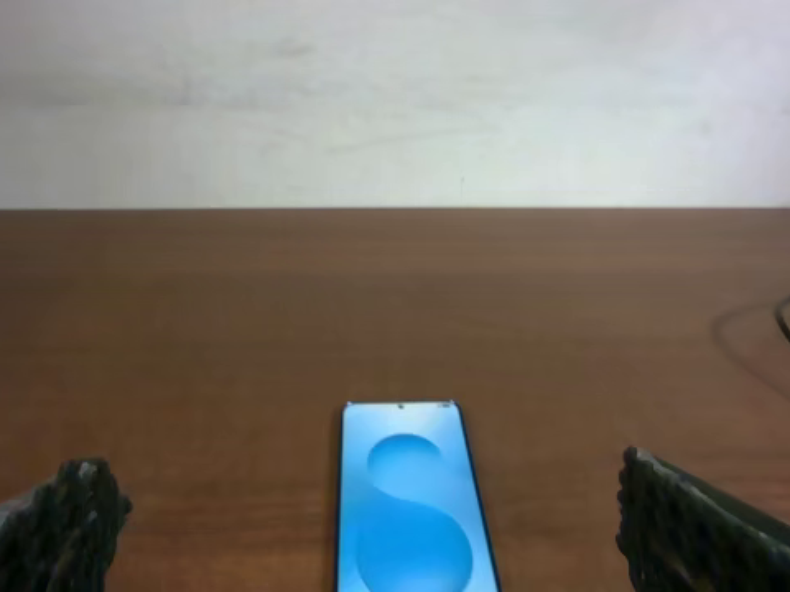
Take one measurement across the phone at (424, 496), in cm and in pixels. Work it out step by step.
Real span: about 7.3 cm
Edges: (339, 496), (479, 496)
Span in the image = 479 - 339 = 140 px
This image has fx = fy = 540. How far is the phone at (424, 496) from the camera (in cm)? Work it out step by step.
Depth = focal length * real span / span in the image = 540 * 7.3 / 140 = 28.2 cm
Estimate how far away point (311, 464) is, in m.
0.30
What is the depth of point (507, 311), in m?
0.44
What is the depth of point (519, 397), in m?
0.35
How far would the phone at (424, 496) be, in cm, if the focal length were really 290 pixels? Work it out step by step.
Depth = focal length * real span / span in the image = 290 * 7.3 / 140 = 15.1 cm
